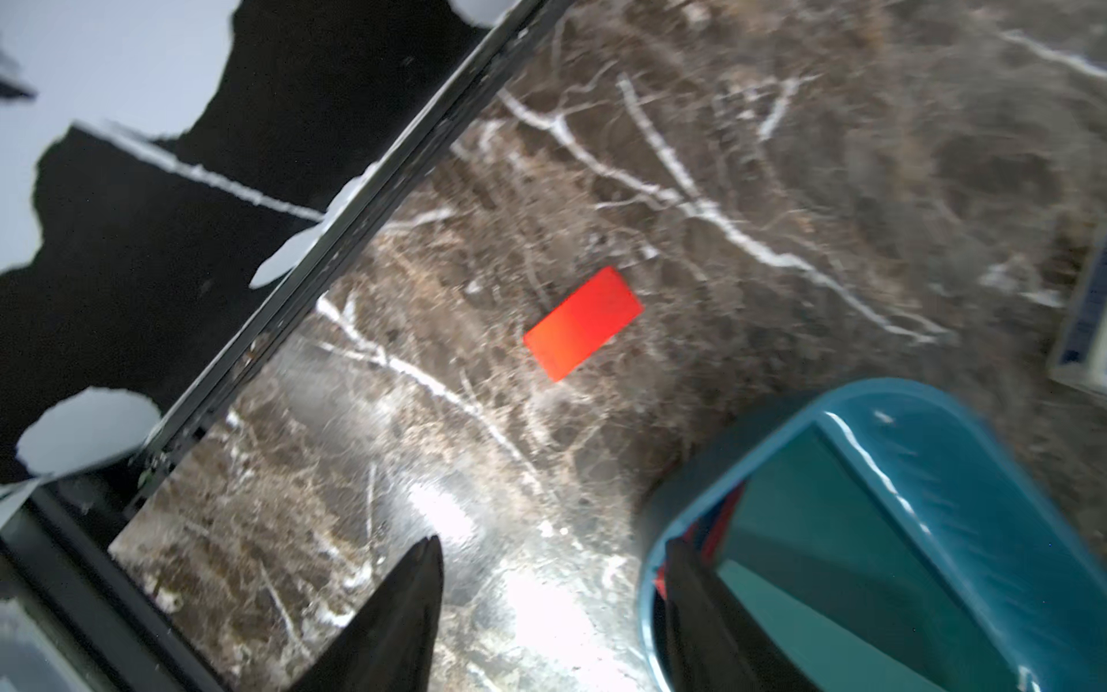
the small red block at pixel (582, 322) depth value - 199 millimetres
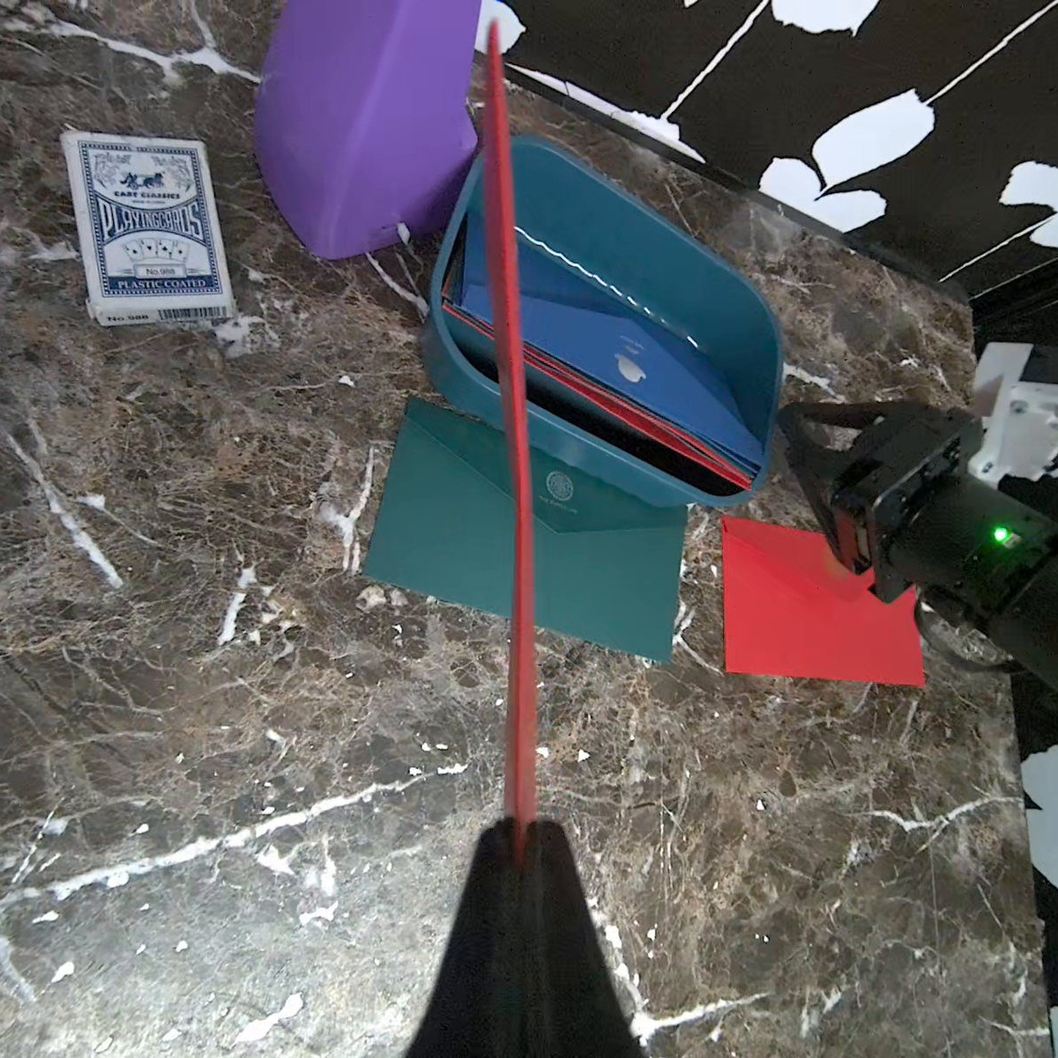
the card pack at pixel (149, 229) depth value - 310 millimetres
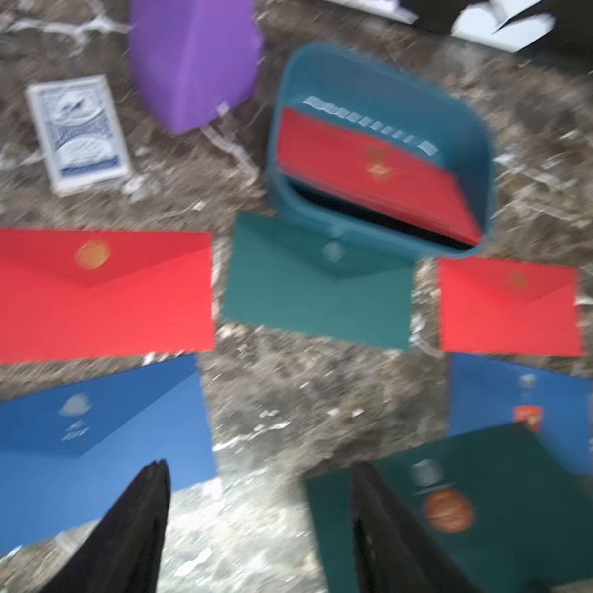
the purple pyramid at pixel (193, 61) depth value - 267 millimetres
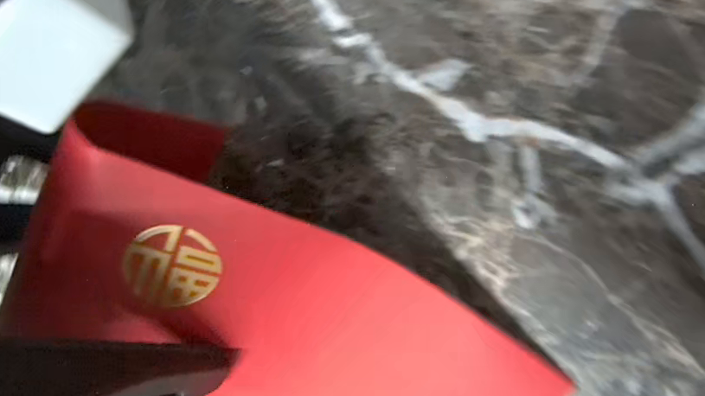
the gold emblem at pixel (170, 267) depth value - 157 millimetres
